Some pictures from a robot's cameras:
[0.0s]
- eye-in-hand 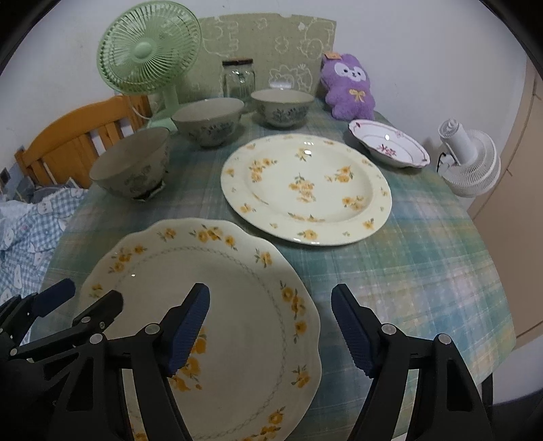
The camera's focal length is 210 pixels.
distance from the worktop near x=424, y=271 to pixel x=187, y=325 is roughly 0.24 m
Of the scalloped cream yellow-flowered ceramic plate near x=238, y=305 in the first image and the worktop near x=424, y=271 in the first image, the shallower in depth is the scalloped cream yellow-flowered ceramic plate.
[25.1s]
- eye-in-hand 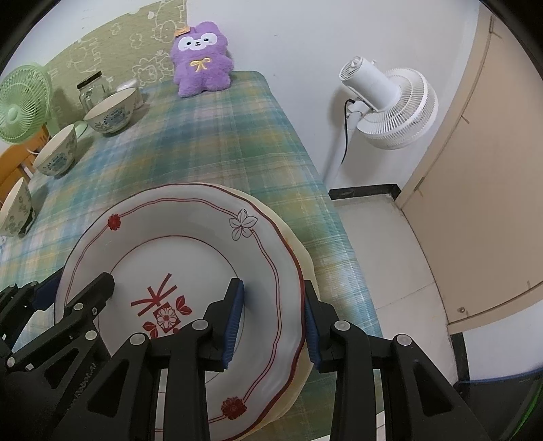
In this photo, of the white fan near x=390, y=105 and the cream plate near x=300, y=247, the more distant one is the white fan.
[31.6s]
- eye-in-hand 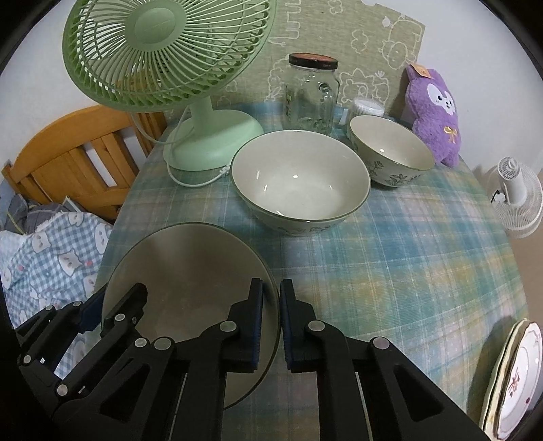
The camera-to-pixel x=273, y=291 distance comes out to 0.12 m.
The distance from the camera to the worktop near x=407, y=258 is 0.20 m.
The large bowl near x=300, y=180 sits 0.22 m from the camera.
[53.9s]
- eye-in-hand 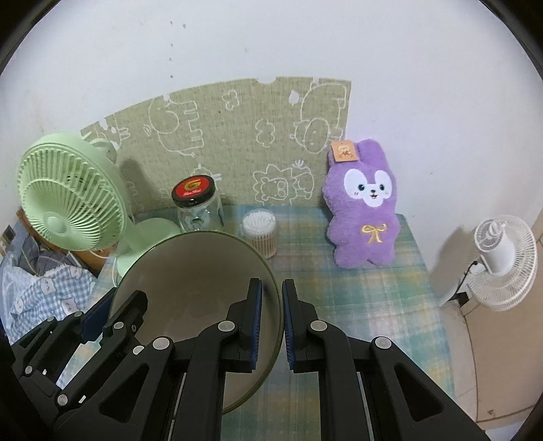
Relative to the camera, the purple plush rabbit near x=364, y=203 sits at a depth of 0.30 m.
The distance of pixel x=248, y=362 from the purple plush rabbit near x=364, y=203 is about 0.30 m.
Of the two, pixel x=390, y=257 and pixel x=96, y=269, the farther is pixel x=96, y=269.
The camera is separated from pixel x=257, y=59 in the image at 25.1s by 0.44 m.
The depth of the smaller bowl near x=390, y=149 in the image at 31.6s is 0.26 m.
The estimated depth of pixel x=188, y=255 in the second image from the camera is 0.14 m.
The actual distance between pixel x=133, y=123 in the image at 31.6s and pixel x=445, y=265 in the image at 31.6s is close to 0.63 m.
